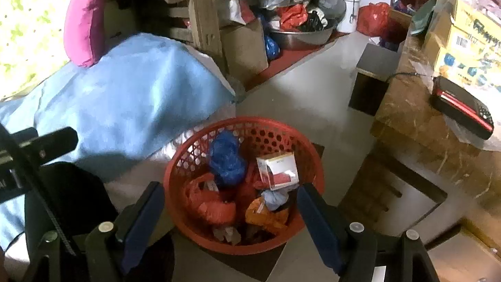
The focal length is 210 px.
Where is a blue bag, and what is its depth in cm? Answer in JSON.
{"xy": [227, 156], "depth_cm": 35.4}
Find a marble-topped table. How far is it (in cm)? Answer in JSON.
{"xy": [408, 104], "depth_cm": 20.4}
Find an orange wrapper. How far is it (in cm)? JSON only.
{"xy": [265, 214], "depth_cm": 30.8}
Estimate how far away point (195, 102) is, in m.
0.40
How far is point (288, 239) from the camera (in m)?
0.22
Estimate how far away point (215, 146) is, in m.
0.36
